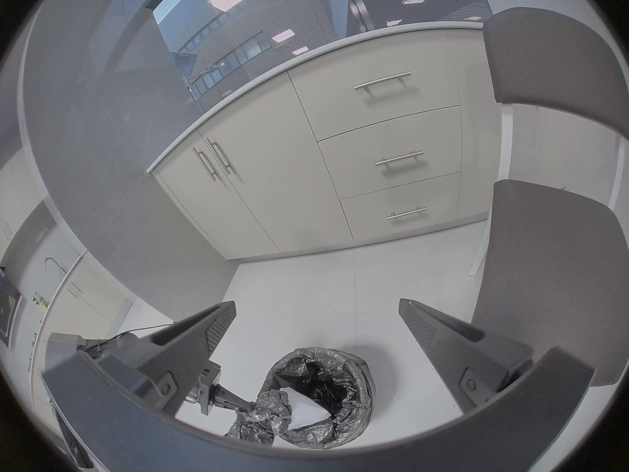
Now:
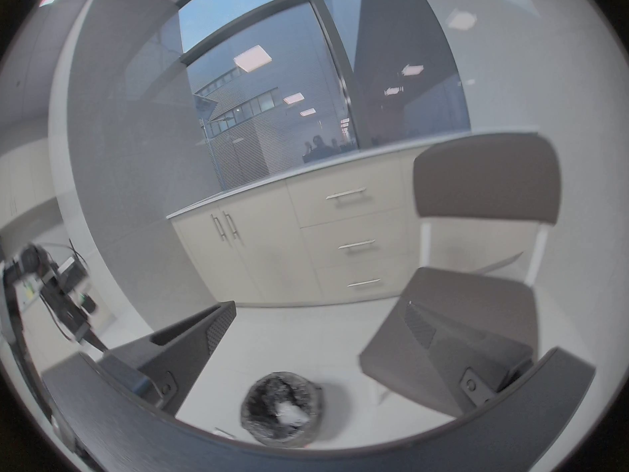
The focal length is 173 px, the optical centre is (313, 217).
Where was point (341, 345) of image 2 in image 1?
[380, 295]
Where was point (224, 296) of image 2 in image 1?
[232, 253]
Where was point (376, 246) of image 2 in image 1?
[422, 161]
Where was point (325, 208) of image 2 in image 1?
[350, 106]
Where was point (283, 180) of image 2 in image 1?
[284, 73]
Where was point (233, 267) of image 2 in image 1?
[234, 215]
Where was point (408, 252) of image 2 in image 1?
[461, 170]
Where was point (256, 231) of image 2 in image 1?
[256, 158]
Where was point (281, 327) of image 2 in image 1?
[302, 280]
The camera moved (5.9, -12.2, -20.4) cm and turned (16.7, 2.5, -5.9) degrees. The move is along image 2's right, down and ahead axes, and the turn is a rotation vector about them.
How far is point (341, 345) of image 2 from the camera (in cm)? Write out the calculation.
Same point in image 1: (380, 295)
Lens distortion: too large to triangulate
Depth by eye ≈ 71.2 cm
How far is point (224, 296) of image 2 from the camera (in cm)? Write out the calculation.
Same point in image 1: (232, 253)
Lens distortion: too large to triangulate
Depth by eye ≈ 103.7 cm
